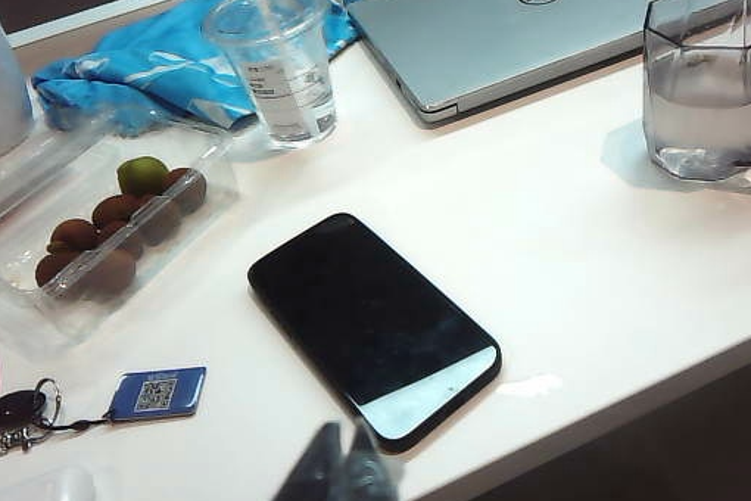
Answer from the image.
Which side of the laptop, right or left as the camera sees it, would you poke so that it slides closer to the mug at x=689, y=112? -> Left.
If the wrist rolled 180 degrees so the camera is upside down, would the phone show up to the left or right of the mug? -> Right.
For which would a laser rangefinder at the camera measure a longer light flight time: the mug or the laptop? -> The laptop.
